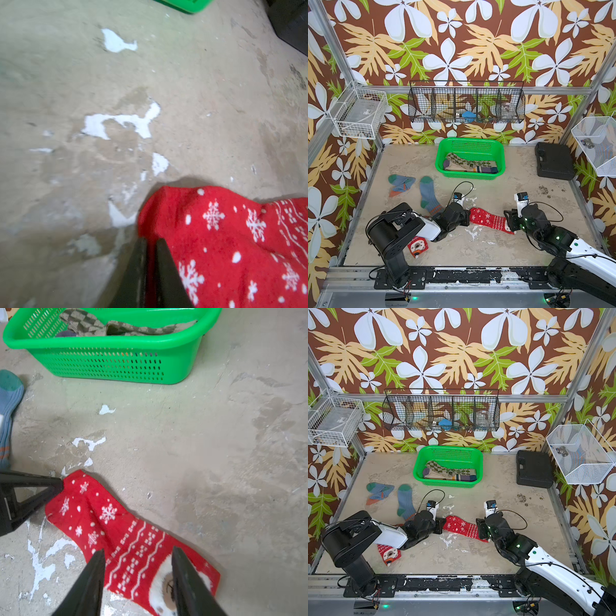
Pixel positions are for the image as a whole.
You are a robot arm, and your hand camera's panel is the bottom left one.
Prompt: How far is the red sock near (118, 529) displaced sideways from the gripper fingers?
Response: left by 0.024 m

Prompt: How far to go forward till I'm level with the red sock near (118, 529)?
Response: around 0.091 m

